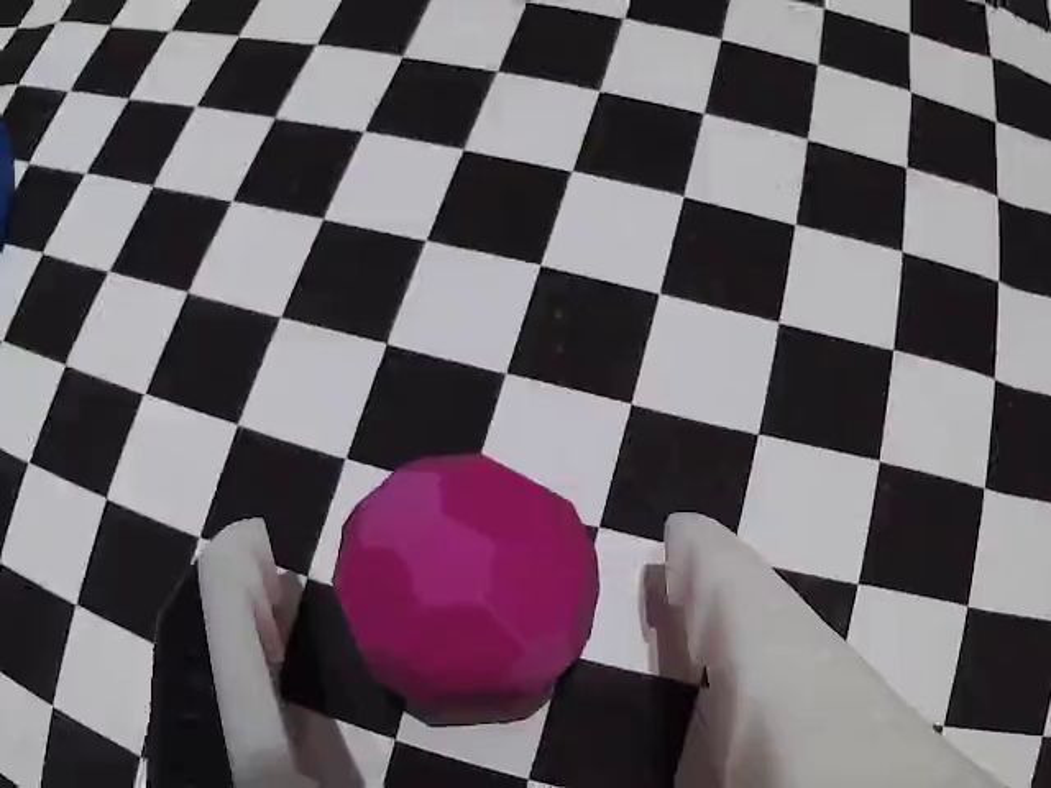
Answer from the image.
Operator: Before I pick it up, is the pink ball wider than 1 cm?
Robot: yes
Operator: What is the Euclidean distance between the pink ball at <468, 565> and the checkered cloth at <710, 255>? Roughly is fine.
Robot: 8 cm
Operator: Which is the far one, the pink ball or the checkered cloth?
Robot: the checkered cloth
